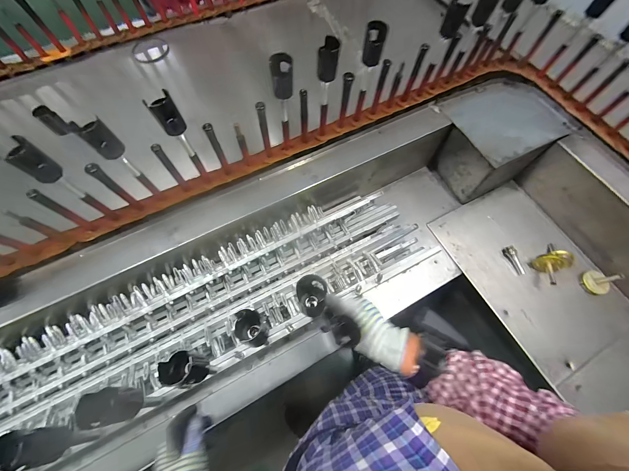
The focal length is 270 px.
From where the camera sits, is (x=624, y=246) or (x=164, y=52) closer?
(x=624, y=246)

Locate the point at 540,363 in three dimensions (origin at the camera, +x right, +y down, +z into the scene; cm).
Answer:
(56.5, 32.0, 67.1)

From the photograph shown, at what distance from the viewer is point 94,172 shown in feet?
1.593

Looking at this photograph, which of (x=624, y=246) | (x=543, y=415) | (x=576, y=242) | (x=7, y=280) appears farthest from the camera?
(x=576, y=242)

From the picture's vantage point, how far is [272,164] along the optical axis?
66.6cm

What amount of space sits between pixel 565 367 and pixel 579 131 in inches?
23.99

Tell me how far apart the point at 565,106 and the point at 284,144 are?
77.6cm

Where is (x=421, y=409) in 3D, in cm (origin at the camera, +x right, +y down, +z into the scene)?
(10.9, 17.7, 27.4)

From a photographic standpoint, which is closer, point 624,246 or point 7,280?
point 7,280

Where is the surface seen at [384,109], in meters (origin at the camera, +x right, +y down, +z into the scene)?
(0.187, -0.335, 0.714)

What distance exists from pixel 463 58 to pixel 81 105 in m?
1.182

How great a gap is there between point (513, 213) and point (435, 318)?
63.5 centimetres

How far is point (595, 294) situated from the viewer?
0.724 metres

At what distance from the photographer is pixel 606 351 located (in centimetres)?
75.0

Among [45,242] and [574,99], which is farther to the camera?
[574,99]

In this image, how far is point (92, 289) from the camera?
0.627 meters

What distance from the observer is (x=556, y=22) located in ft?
2.239

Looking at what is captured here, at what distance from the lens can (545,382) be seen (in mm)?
657

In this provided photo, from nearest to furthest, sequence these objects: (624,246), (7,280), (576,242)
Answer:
(7,280), (624,246), (576,242)

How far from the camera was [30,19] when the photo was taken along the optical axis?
71.8cm

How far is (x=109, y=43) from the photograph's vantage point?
2.705 feet

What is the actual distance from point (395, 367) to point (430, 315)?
90mm

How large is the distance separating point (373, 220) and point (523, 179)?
514mm
